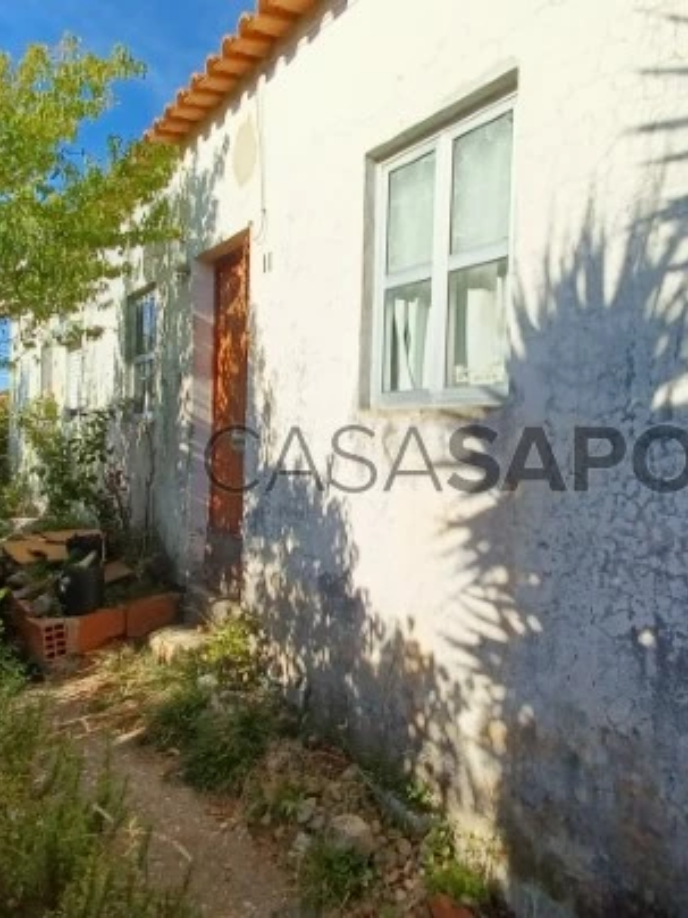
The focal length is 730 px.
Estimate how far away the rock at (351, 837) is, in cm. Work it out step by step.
Edges: (327, 835), (374, 835)
Physical size ≈ 20.2 cm
Size in pixels = 374 − 327 = 47 px
Depth = focal length × physical size ÷ size in pixels = 730 × 20.2 ÷ 47 = 313.7 cm
